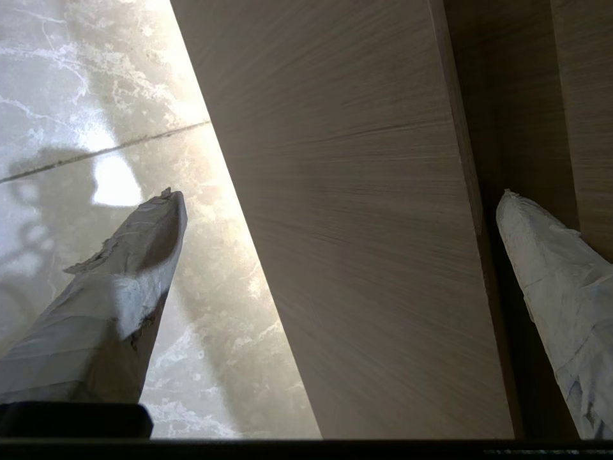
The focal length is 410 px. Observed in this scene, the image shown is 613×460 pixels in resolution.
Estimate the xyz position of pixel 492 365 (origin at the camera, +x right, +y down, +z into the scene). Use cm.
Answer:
(6.2, 4.5, 13.6)

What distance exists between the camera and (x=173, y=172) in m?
0.54

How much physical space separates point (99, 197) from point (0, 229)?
0.353ft

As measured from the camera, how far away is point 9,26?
0.45 meters

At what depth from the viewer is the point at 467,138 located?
11.9cm

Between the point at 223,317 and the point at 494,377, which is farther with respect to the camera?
the point at 223,317

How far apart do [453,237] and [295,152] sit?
10.5cm

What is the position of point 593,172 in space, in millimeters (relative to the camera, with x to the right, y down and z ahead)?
(67, -13, 95)

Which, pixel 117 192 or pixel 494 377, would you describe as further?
pixel 117 192

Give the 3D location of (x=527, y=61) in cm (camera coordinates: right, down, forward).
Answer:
(5.8, -4.4, 10.7)

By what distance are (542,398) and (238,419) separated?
560 mm

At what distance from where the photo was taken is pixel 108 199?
1.665 feet

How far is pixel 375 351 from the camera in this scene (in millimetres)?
215

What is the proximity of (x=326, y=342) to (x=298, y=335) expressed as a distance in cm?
6.4

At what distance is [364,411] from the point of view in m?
0.26

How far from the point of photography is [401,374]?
199 mm

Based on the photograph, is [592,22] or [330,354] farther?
[330,354]

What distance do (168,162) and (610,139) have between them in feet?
1.68

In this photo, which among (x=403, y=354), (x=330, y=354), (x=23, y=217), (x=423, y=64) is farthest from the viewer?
(x=23, y=217)

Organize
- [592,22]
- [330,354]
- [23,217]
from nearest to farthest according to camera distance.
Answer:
[592,22]
[330,354]
[23,217]

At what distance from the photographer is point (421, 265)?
15.2 centimetres

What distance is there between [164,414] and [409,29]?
0.59 meters

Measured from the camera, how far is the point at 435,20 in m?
0.11
